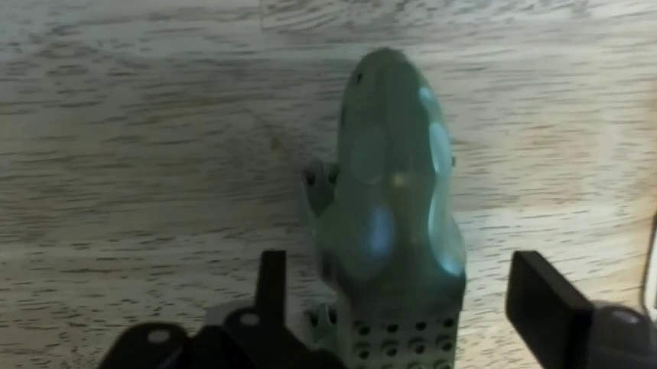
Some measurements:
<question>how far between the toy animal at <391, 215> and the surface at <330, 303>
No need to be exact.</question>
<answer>~8 centimeters</answer>
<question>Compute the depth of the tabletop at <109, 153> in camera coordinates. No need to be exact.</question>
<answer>~17 centimeters</answer>
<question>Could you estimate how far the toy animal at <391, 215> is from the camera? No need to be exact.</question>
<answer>~14 centimeters</answer>
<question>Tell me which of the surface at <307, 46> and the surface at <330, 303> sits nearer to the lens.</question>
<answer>The surface at <307, 46></answer>
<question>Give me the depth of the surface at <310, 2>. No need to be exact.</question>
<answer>~17 centimeters</answer>
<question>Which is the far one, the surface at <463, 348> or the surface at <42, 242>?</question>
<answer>The surface at <463, 348></answer>
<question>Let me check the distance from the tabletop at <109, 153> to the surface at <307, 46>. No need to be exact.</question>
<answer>~7 centimeters</answer>
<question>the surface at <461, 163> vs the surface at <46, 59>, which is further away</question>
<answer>The surface at <461, 163></answer>
